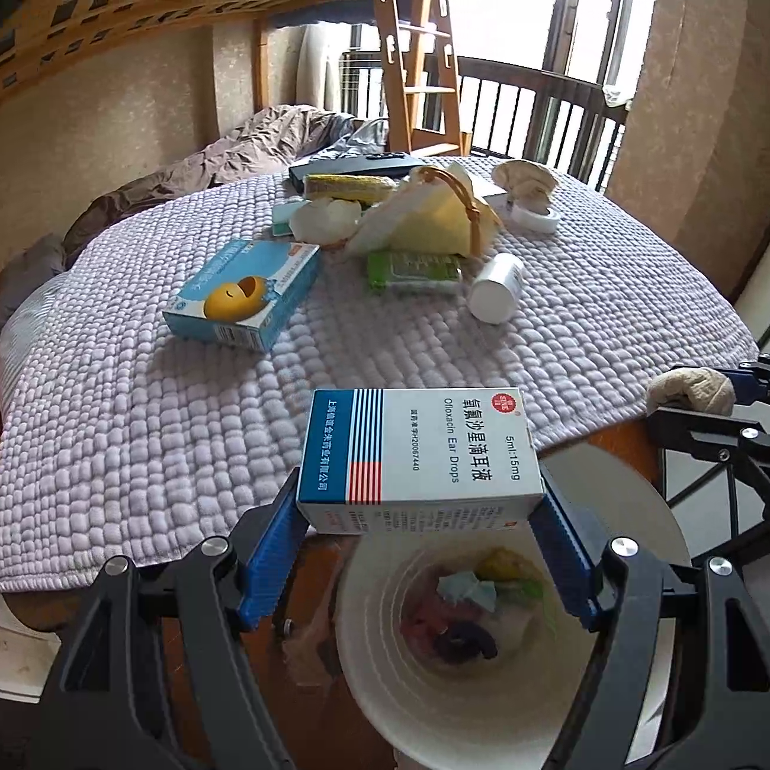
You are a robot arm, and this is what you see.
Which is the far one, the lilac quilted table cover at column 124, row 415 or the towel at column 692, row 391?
lilac quilted table cover
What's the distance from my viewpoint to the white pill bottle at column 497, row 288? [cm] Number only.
20.3
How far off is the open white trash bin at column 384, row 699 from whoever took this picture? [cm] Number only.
17.4
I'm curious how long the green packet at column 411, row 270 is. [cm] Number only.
6.2
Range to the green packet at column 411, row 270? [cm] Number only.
22.6
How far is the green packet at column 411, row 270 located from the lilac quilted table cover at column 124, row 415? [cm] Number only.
20.1
